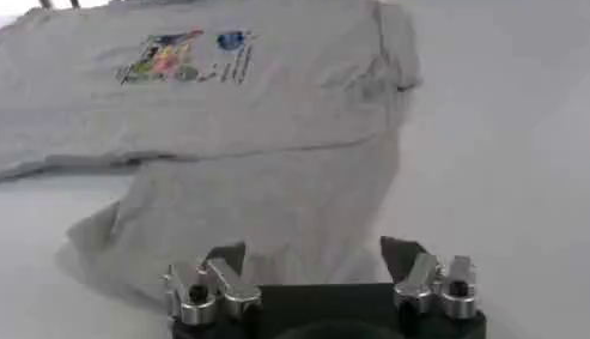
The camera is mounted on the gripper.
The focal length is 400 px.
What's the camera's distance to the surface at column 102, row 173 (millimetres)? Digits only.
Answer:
324
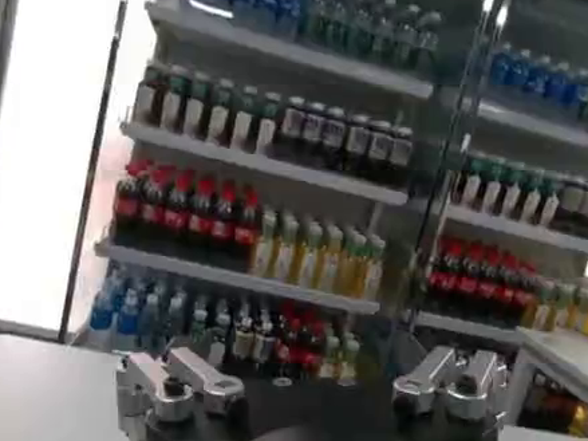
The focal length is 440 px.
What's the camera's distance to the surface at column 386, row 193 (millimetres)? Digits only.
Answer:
1393
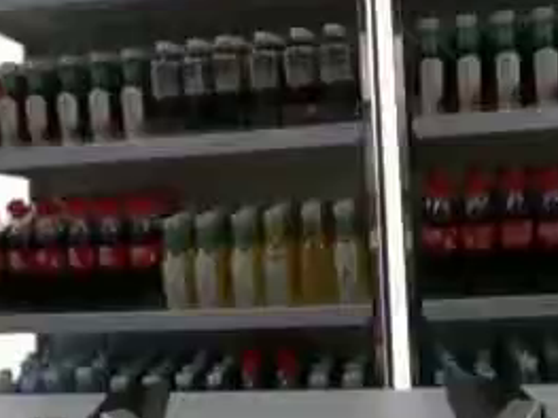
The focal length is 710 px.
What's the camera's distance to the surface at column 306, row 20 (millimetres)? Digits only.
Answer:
1662
